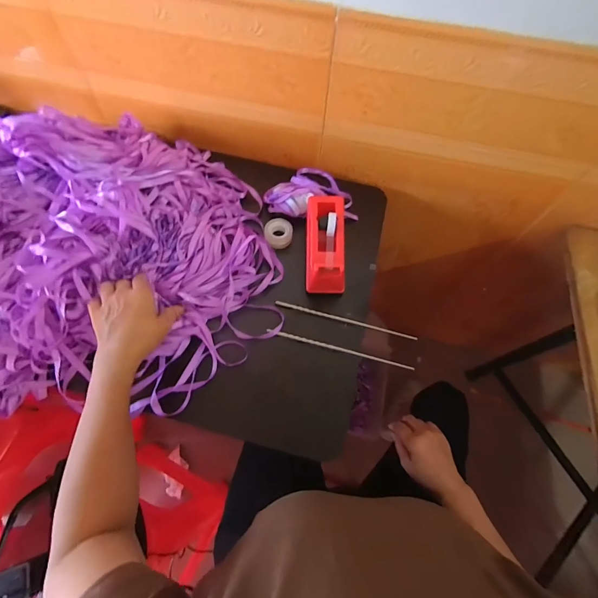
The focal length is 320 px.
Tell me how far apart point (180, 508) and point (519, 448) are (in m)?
1.249

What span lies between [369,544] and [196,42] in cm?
69.4

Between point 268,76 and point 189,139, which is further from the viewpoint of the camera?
point 189,139

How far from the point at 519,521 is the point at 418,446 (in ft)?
3.872

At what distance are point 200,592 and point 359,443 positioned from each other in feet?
3.006

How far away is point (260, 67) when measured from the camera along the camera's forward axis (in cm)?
49.9

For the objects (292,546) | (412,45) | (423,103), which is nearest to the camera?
(292,546)

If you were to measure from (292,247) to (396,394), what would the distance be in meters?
0.783

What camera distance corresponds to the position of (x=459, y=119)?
51.1 cm

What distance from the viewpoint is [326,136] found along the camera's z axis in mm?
590

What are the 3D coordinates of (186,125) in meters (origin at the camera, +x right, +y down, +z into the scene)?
(-0.226, -0.350, 0.635)

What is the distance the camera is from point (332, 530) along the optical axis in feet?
0.947

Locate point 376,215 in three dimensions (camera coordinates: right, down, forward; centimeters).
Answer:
(14.4, -15.5, 58.8)

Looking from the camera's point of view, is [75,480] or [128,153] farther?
[128,153]

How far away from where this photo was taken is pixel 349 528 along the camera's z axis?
0.294m

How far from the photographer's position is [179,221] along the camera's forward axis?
0.484 m

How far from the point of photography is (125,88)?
0.598 meters

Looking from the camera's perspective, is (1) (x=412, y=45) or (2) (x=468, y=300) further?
(2) (x=468, y=300)

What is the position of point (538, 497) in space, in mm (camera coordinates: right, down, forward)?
(903, 749, 1190)

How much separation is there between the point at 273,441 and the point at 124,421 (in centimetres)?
18.8

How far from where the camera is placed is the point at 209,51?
502mm

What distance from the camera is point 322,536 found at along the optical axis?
0.280 meters

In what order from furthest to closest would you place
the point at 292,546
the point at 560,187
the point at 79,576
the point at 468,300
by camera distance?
the point at 468,300, the point at 560,187, the point at 79,576, the point at 292,546
